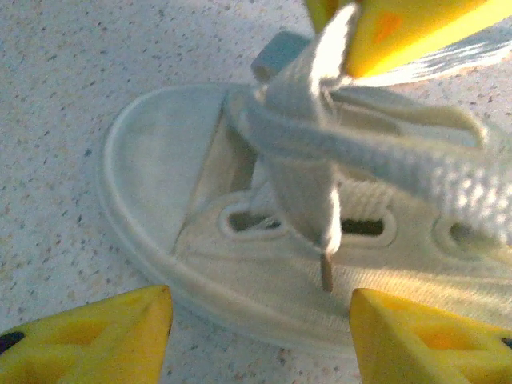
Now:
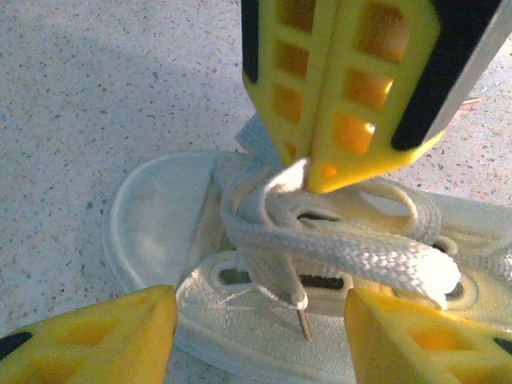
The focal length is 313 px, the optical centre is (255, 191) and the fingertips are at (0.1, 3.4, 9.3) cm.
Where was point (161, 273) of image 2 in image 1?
[161, 216]
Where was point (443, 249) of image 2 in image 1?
out of view
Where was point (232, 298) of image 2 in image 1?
[244, 245]
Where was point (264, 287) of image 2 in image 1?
[286, 225]
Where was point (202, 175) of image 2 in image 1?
[211, 107]
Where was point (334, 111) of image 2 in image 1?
out of view
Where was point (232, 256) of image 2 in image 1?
[245, 198]
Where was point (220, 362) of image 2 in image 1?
[228, 321]
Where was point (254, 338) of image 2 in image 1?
[269, 293]
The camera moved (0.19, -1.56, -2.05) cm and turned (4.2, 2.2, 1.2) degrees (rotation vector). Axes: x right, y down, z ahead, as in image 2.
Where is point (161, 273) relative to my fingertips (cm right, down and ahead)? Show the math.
Same point in image 1: (161, 216)
Lens distortion: small
With the camera's turn undone = (161, 216) rotated by (-4.2, -2.2, -1.2) degrees = (148, 242)
Disparity in y = 242 - 273 = -31 px
Pixels from centre = 242 - 191 = 51 px
Depth = (focal length * move down - pixels from centre * move ahead) / disparity = (313 * (-1.56) - 51 * (-2.05)) / (-31) = (-488.28 - (-104.55)) / (-31) = -383.73 / (-31) = 12.4 cm
Right of the camera = (x - centre x) * depth / focal length = (161 - 255) * 12.4 / 313 = -3.7 cm
Down from the camera = (y - centre y) * depth / focal length = (273 - 191) * 12.4 / 313 = 3.2 cm
Offset = (right, down, depth) - fingertips = (-3.7, 3.2, 12.4) - (0.1, 3.4, 9.3) = (-3.8, -0.2, 3.1) cm
Would the fingertips close on that exact spot? no
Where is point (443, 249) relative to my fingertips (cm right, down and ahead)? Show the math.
Same point in image 1: out of view, so can't triangulate
Depth ~ 9.7 cm
Right of the camera = (x - centre x) * depth / focal length = (443 - 255) * 9.7 / 313 = 5.8 cm
Down from the camera = (y - centre y) * depth / focal length = (249 - 191) * 9.7 / 313 = 1.8 cm
Offset = (right, down, depth) - fingertips = (5.8, 1.8, 9.7) - (0.1, 3.4, 9.3) = (5.7, -1.6, 0.4) cm
Would the fingertips close on that exact spot? no
